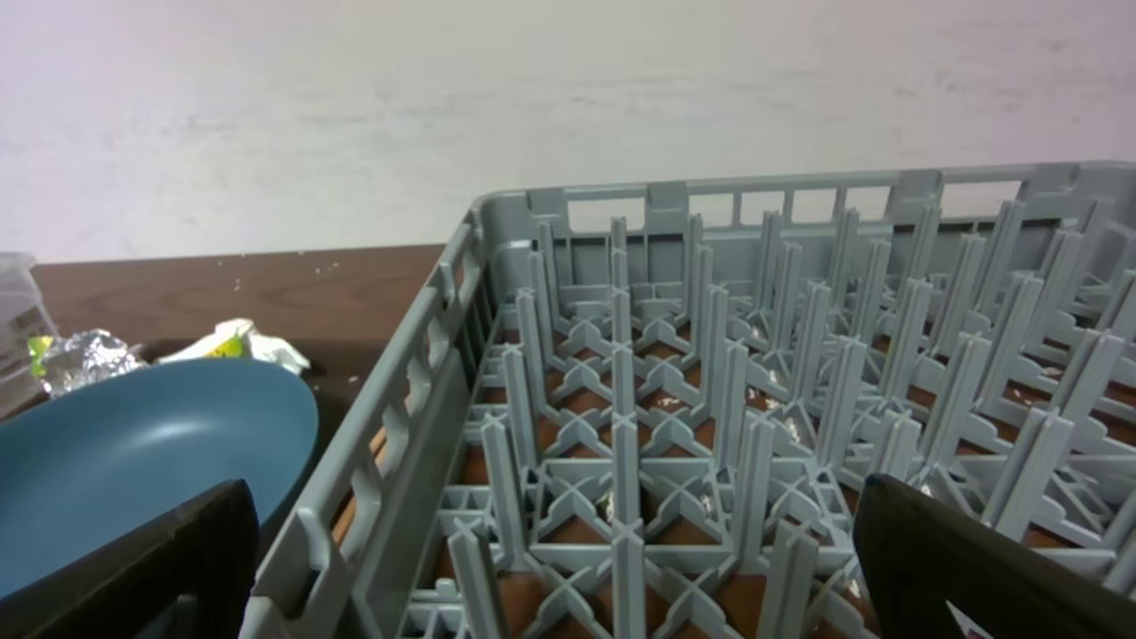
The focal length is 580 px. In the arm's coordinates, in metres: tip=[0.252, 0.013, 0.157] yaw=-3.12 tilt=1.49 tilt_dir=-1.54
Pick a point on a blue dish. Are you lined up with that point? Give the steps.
Blue dish: pixel (187, 425)
Spot straight below the gripper: below the picture
Offset right in the picture ~ -0.257 m
Offset up in the picture ~ 0.219 m
Picture right, in the arm's axes = (cos(yaw), sin(yaw)) = (cos(-3.12), sin(-3.12)) = (-1.000, -0.022)
Picture up, in the arm's axes = (-sin(yaw), cos(yaw)) = (0.022, -1.000)
Move = offset right * picture right + offset up * picture up = -0.257 * (-1.000, -0.022) + 0.219 * (0.022, -1.000) = (0.262, -0.213) m
Goal = tip + move = (0.252, 0.013) + (0.262, -0.213) = (0.514, -0.200) m
Distance to move = sqrt(0.262**2 + (-0.213)**2) = 0.338 m
Lined up (within 0.02 m)? 0.338 >= 0.02, so no
